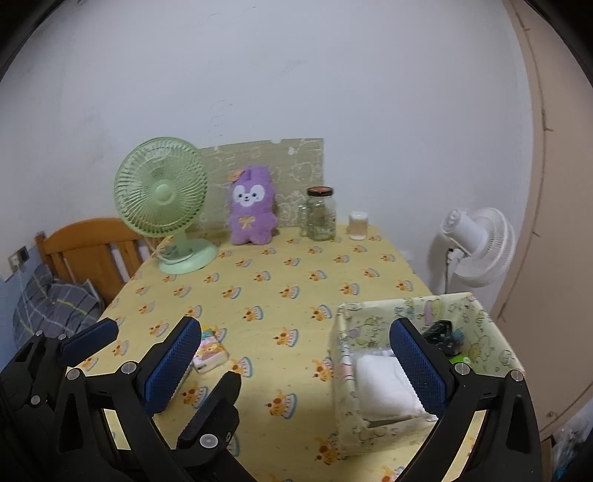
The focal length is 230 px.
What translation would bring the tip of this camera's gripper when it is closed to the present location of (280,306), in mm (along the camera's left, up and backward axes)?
(27, -57, -273)

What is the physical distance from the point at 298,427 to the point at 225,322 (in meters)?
0.218

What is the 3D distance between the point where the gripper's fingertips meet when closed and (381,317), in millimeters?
165

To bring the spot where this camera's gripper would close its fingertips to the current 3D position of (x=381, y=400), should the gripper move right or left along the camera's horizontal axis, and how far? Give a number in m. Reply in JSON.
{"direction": "right", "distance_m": 0.081}

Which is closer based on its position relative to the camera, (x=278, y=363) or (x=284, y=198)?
(x=278, y=363)

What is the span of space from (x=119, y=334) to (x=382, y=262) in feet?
1.940

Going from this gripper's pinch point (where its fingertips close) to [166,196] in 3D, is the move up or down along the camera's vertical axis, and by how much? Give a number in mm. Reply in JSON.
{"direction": "up", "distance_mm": 149}

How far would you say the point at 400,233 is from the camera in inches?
29.68

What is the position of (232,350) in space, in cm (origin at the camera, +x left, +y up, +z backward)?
(9.3, -14.5, -31.4)

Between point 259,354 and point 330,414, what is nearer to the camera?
point 330,414

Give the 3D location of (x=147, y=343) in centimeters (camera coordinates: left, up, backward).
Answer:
(25.3, -15.4, -31.3)

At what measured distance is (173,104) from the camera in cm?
52.0

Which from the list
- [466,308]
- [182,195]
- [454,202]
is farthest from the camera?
[454,202]

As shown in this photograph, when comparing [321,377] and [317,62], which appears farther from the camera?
[317,62]

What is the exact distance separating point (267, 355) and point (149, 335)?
22.1 centimetres

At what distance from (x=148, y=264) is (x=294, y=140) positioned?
1.815 ft

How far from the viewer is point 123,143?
0.551 m

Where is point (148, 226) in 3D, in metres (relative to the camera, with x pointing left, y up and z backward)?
(0.308, 0.058, -0.410)

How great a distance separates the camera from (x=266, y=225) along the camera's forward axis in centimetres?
61.3

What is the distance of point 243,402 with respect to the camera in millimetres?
237

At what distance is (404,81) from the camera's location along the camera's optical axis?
506 mm

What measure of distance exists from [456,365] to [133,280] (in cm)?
64.1

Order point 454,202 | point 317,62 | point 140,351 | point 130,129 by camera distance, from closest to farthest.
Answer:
1. point 140,351
2. point 317,62
3. point 130,129
4. point 454,202

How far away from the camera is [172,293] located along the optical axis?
17.38 inches

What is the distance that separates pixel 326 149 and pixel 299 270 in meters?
0.374

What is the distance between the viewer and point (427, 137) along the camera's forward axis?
1.951ft

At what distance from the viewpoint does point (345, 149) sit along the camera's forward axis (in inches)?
24.56
